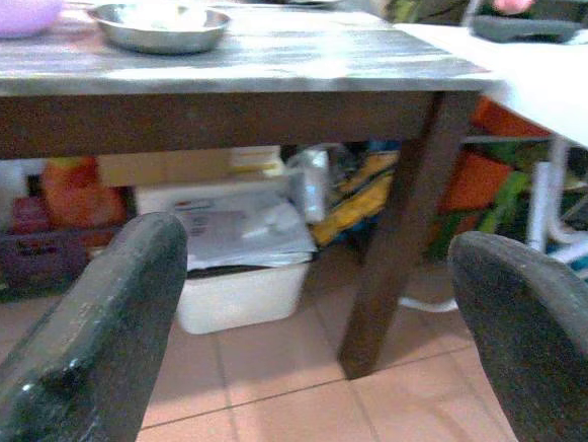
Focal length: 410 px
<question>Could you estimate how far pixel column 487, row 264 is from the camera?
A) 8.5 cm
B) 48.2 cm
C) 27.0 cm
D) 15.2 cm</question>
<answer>A</answer>
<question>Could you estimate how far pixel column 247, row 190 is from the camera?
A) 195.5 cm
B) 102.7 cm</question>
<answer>B</answer>
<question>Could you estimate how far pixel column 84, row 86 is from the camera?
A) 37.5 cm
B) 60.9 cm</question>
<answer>A</answer>
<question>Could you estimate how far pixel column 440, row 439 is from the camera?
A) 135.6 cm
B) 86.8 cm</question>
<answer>B</answer>
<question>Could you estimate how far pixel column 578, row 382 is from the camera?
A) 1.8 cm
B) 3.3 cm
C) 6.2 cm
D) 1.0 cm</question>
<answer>C</answer>
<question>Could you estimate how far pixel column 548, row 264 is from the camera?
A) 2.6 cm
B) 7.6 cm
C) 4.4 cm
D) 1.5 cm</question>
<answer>B</answer>
